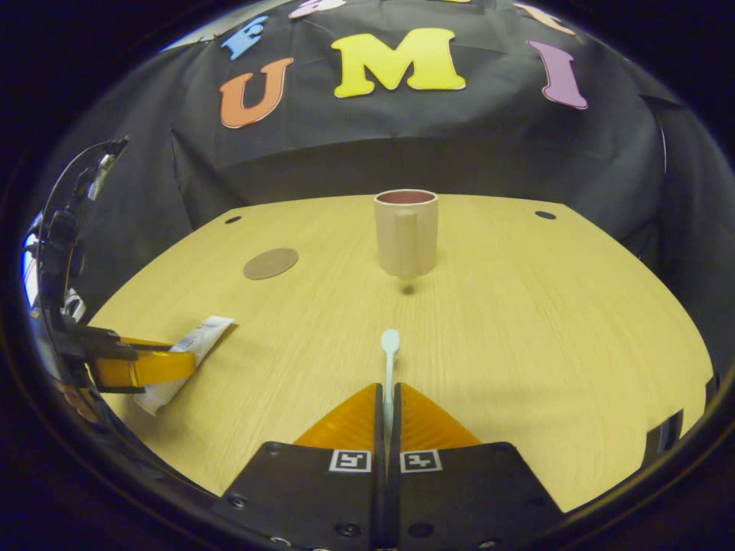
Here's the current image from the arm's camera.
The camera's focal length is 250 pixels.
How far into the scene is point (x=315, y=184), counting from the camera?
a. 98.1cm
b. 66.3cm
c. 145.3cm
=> b
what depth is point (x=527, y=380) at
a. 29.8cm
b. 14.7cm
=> b
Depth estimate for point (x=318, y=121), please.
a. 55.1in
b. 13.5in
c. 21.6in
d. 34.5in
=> c
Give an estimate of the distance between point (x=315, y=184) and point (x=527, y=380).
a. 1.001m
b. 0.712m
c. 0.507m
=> b
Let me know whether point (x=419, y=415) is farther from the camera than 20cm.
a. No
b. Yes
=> a
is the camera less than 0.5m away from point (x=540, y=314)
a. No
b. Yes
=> b
